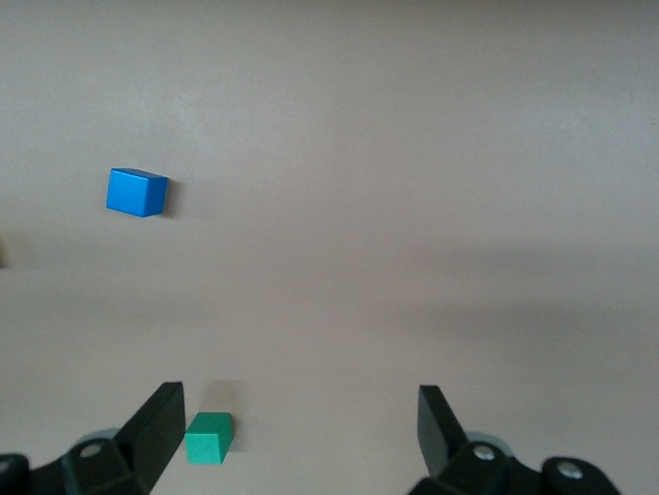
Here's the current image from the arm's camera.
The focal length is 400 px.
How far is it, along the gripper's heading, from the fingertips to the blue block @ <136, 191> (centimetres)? That'd be 33.4 cm.
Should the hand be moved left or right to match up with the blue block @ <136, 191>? It's left for the blue block @ <136, 191>.
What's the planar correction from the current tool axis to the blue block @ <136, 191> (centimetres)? Go 22.4 cm left and 9.2 cm up.
